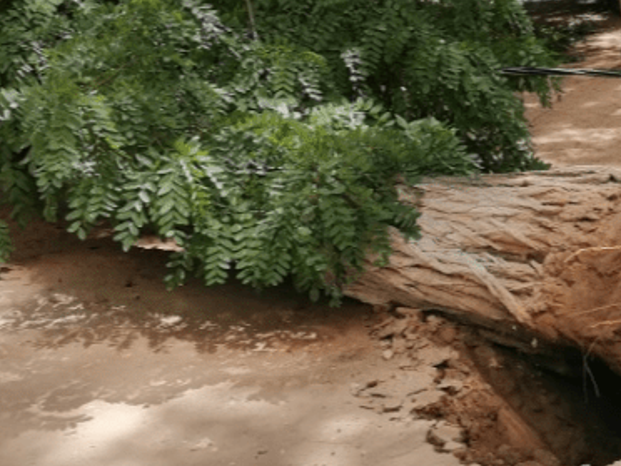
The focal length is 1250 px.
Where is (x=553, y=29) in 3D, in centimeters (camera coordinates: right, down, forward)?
(327, -275, 1654)

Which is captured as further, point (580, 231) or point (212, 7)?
point (212, 7)

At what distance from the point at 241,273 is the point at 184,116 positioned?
0.96m

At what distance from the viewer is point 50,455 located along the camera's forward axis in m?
4.79

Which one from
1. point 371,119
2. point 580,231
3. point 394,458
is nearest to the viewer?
point 394,458

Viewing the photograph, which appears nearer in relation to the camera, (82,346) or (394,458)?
(394,458)

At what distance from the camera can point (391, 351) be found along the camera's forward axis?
5.31 m

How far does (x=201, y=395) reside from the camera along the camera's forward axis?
5.12 metres

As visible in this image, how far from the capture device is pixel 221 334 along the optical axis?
5.70 meters

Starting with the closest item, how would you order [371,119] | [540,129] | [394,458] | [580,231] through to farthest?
[394,458] → [580,231] → [371,119] → [540,129]

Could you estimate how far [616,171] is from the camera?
583cm

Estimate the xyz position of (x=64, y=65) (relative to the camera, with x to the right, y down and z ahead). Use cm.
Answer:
(-118, -81, 618)

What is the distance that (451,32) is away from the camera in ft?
22.5

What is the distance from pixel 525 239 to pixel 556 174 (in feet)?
1.88

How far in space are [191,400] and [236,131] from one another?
54.5 inches

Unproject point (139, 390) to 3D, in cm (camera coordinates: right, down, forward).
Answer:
(-69, 64, 524)

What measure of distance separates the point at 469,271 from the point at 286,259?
788mm

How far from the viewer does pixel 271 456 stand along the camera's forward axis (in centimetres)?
456

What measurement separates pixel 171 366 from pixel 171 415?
1.51 ft

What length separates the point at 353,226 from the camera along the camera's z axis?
17.7 ft

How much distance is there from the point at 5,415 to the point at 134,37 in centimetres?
202

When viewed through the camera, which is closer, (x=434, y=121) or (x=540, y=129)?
(x=434, y=121)

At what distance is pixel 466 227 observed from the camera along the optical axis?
18.1 ft
